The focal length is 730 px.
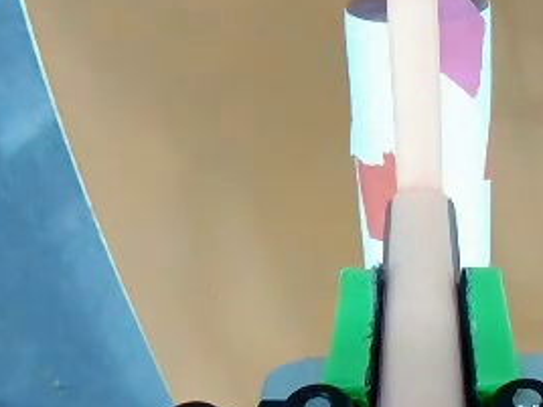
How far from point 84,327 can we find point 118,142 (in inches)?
44.25

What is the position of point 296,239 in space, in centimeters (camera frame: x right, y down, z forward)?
(1.6, 2.3, 46.9)

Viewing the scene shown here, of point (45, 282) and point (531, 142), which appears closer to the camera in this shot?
point (531, 142)

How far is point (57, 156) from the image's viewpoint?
4.387 ft

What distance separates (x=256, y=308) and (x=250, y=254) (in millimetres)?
41

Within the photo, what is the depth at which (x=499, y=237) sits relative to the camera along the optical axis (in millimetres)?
463

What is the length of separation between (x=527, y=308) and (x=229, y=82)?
0.833 feet

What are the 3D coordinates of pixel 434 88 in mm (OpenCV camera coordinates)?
(39, -28, 172)

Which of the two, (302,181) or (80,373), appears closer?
(302,181)

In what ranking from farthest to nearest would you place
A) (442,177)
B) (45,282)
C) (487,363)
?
1. (45,282)
2. (442,177)
3. (487,363)

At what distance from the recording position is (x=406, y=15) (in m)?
0.170

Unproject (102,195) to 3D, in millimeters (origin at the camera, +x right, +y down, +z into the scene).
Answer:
(-109, -4, 466)

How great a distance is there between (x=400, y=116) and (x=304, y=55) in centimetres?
25.6

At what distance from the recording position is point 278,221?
465 mm

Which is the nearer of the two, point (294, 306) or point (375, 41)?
point (375, 41)

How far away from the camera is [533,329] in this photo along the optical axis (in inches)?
19.35

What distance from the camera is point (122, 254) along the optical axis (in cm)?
48.3

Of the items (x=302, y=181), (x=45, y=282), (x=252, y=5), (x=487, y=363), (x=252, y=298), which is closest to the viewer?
(x=487, y=363)

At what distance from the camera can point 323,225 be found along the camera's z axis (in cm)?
46.5

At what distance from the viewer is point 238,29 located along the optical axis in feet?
1.367

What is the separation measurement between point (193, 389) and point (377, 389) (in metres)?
0.414

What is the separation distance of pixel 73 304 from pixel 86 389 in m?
0.221

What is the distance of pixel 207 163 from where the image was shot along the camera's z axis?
0.452 metres
